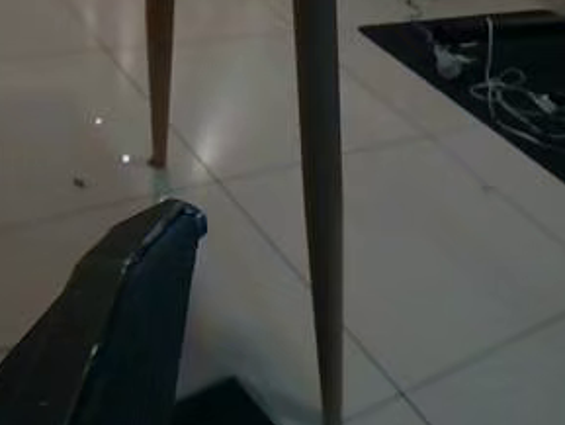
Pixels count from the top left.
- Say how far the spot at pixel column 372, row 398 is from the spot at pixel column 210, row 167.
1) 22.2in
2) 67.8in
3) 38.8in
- 1) 22.2in
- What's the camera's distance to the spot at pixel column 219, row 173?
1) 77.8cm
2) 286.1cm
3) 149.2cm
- 3) 149.2cm
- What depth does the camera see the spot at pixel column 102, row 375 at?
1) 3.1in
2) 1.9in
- 1) 3.1in
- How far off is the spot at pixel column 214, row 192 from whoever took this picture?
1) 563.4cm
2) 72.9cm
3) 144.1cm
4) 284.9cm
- 3) 144.1cm
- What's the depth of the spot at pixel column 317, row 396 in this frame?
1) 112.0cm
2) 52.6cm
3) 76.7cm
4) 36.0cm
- 1) 112.0cm
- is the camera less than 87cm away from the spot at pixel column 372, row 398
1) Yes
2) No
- 2) No
